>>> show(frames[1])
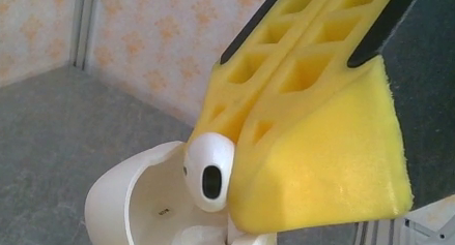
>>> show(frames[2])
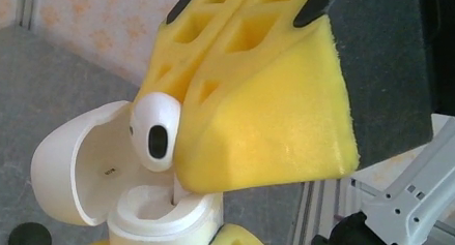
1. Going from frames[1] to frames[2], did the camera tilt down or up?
down
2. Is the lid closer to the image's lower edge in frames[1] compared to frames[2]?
yes
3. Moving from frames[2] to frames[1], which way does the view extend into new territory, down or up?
up
